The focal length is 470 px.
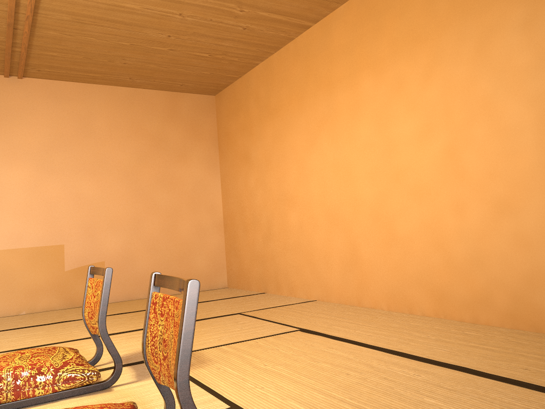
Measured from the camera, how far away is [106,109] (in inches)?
215

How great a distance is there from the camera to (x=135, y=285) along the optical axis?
5475 mm

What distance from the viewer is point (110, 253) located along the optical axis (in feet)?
17.6

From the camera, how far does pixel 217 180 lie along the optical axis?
240 inches

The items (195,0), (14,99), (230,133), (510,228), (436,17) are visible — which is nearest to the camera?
(510,228)

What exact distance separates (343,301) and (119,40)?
3.08 m

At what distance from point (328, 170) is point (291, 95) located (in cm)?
96

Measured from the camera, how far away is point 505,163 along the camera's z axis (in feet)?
8.96

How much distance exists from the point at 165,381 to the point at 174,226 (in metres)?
4.39

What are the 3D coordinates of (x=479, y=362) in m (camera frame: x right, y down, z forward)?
(0.94, 0.67, 2.13)

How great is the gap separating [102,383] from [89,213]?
3492 millimetres

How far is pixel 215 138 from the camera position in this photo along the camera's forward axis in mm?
6136

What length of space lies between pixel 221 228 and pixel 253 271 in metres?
0.90

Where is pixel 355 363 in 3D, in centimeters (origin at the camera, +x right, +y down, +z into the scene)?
(40, 71, 225)

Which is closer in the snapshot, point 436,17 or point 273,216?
point 436,17

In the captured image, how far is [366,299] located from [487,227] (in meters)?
1.25

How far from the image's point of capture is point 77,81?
17.3ft

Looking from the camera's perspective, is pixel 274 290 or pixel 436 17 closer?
pixel 436 17

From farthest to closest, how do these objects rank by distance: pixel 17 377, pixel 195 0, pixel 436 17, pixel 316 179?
pixel 316 179 > pixel 195 0 > pixel 436 17 > pixel 17 377

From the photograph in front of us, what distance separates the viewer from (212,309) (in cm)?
429

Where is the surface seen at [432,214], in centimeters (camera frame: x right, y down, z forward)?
(109, 1, 320)

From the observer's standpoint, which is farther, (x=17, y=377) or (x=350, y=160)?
(x=350, y=160)

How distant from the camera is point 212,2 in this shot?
3733mm
